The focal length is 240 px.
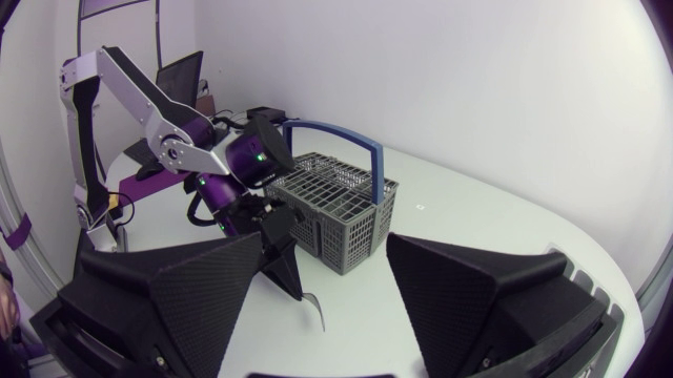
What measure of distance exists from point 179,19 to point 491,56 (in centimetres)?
294.5

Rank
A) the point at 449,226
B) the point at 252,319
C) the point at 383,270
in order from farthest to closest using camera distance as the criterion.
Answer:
the point at 449,226, the point at 383,270, the point at 252,319

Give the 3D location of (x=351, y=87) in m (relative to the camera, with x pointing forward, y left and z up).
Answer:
(0.909, -0.100, 0.359)

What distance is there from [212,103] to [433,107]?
216.6cm

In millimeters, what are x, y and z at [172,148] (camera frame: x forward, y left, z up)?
(242, 184, 34)

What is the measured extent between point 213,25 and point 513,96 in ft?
7.304

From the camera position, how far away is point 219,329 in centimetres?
6.0

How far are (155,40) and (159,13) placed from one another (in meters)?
0.340

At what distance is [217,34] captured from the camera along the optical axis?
5.397 ft

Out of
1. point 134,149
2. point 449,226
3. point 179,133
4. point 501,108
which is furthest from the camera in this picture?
point 134,149

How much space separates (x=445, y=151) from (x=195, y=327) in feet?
2.644

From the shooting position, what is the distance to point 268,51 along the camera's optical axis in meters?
1.215

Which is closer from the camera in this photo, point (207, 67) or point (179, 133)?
point (179, 133)

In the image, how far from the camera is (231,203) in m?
0.252

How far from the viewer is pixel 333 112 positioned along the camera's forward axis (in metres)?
1.030

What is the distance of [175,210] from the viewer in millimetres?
538

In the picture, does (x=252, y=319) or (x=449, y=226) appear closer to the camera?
(x=252, y=319)

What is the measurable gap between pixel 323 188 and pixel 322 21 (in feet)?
2.756

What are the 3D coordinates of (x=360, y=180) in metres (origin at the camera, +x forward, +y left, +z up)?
(0.419, -0.059, -0.006)

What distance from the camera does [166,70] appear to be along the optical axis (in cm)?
104.2

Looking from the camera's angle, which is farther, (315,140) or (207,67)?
(207,67)

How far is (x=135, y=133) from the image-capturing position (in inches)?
79.95

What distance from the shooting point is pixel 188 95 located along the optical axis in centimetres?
87.4
